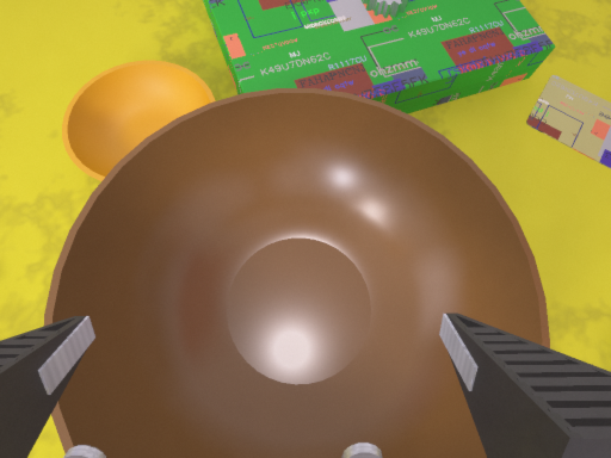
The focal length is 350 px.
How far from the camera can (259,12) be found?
231mm

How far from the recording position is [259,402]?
172mm

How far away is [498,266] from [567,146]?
0.144 meters

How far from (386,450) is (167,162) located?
0.162m

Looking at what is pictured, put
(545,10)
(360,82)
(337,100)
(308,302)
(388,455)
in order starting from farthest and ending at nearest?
(545,10)
(360,82)
(308,302)
(337,100)
(388,455)

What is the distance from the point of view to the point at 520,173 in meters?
0.231

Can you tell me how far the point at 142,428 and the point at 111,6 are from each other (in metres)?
0.290

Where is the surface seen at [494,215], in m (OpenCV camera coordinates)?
(0.083, -0.006, 0.156)

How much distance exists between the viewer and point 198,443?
0.488 ft

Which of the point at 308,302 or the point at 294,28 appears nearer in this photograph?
the point at 308,302

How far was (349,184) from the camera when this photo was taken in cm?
19.8

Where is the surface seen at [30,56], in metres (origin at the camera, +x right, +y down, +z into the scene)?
(-0.193, -0.121, 0.247)

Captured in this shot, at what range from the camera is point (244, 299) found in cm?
19.1

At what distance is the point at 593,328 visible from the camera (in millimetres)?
198

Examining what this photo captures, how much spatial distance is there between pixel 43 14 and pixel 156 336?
0.261m

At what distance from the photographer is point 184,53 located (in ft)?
0.834

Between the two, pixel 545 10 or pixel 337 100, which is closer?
pixel 337 100
